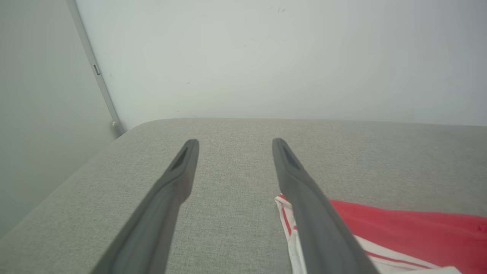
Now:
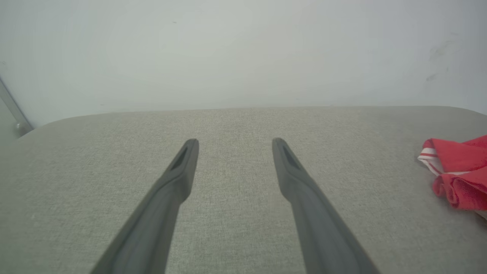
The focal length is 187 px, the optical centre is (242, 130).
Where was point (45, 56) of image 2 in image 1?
[142, 71]
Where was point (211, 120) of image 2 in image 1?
[276, 127]
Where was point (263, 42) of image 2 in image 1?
[321, 61]
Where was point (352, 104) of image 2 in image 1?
[410, 121]
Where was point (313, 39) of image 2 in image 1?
[370, 58]
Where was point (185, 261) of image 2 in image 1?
[274, 223]
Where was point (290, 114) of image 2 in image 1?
[347, 126]
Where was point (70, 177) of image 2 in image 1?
hidden
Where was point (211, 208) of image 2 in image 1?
hidden
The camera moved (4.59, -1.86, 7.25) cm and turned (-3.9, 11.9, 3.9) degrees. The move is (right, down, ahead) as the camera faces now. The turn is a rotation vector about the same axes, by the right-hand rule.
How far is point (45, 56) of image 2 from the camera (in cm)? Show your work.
Match in image 1: (142, 71)
Lens distortion: too large to triangulate
Estimated depth: about 49.8 cm
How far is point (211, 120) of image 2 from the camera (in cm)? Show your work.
Match in image 1: (276, 127)
Lens distortion: small
Corrected for the turn = (276, 127) rotated by (3.9, -11.9, -3.9) degrees = (236, 113)
Parallax in x = 236 - 211 = 25 px
Pixels from centre = 236 - 242 = -6 px
Depth = (focal length * move right - pixels from centre * move ahead) / parallax = (187 * 4.59 - (-6) * 7.25) / 25 = (858.33 - (-43.5)) / 25 = 901.83 / 25 = 36.1 cm
